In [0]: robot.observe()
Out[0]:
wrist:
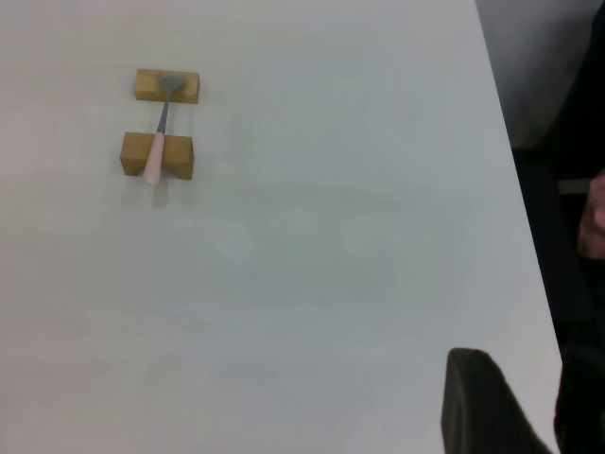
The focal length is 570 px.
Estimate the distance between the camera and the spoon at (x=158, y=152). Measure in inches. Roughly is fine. 21in
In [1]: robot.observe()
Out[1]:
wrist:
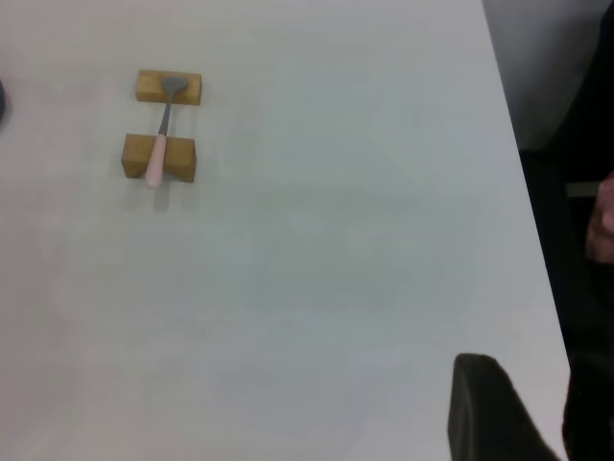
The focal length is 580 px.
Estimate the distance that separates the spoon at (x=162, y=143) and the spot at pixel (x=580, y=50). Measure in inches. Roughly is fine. 31in
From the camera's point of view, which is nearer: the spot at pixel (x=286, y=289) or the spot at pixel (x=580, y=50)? The spot at pixel (x=286, y=289)
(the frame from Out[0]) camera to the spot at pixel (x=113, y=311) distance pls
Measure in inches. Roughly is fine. 19in
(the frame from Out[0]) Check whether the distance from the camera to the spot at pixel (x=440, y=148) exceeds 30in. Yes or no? No
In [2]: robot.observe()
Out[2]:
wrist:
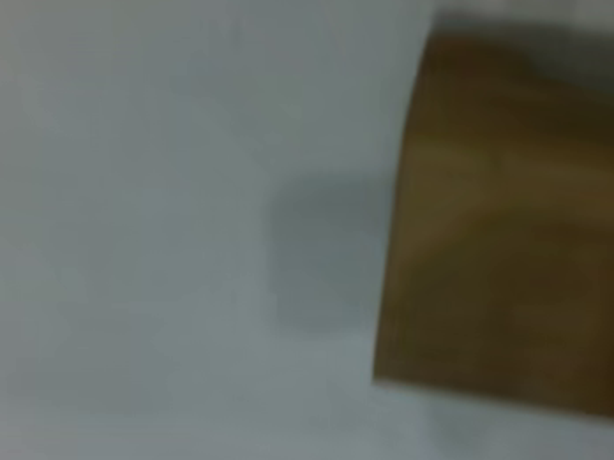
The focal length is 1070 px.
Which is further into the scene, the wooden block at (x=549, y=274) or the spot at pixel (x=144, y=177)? The spot at pixel (x=144, y=177)
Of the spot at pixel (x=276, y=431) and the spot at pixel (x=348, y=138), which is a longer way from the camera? The spot at pixel (x=276, y=431)
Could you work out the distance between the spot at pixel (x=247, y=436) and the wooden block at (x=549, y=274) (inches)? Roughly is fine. 3in
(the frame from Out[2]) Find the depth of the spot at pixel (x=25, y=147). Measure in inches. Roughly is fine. 6in
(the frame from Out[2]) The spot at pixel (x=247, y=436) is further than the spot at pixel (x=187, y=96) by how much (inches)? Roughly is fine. 1in
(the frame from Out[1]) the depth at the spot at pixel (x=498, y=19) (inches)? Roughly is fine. 37in
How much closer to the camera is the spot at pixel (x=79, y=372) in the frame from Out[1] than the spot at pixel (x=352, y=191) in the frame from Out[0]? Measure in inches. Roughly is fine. 4in
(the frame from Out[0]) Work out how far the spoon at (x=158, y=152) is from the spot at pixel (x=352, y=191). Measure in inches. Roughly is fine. 7in
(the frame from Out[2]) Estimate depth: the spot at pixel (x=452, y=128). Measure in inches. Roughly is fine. 5in
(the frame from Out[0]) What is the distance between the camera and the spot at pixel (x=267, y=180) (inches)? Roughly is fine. 22in
